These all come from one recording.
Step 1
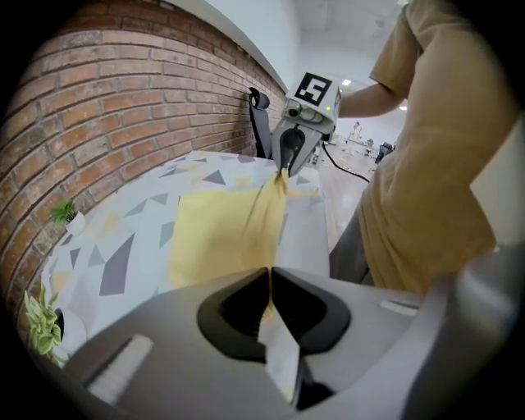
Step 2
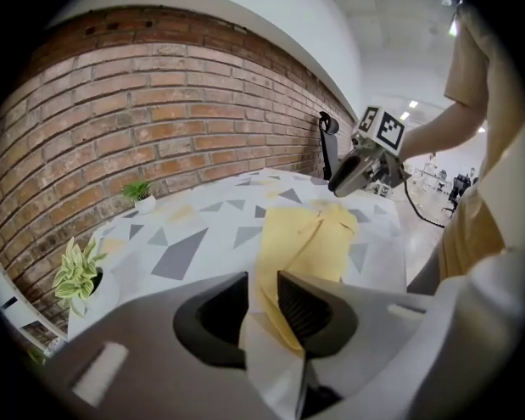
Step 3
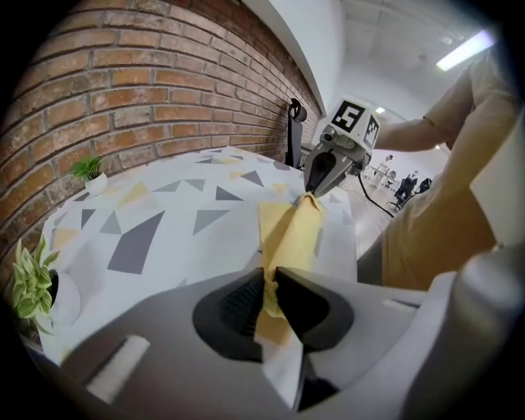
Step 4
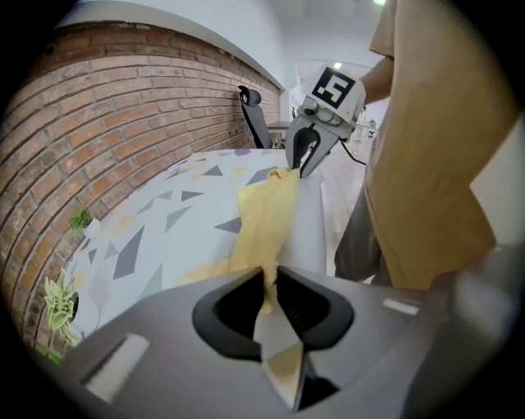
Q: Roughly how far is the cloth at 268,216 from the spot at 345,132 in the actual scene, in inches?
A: 7.3
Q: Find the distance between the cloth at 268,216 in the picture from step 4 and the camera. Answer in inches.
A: 6.4
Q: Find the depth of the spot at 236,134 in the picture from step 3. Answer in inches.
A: 23.4
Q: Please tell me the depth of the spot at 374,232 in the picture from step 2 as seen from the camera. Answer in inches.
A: 8.2
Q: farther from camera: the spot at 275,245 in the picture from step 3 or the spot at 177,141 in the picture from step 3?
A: spot at 177,141 in the picture from step 3
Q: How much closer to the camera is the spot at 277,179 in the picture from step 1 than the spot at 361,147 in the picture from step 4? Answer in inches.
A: 113.5
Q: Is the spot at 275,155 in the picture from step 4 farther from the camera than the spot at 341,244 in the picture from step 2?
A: yep
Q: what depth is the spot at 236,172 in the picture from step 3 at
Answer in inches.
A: 14.2
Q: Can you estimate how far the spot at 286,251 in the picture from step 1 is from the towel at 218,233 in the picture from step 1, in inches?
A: 4.5
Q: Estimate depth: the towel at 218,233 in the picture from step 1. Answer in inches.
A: 7.6
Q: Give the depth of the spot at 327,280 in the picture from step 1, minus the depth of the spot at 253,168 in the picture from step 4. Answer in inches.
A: -10.9
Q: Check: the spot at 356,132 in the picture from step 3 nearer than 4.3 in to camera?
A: nope
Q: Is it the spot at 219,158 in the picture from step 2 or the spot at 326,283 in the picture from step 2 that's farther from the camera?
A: spot at 219,158 in the picture from step 2
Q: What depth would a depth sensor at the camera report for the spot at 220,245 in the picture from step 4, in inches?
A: 6.4
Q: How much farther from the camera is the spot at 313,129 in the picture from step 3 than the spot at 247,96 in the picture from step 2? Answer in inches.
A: 62.0
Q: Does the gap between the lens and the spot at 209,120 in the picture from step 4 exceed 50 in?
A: nope
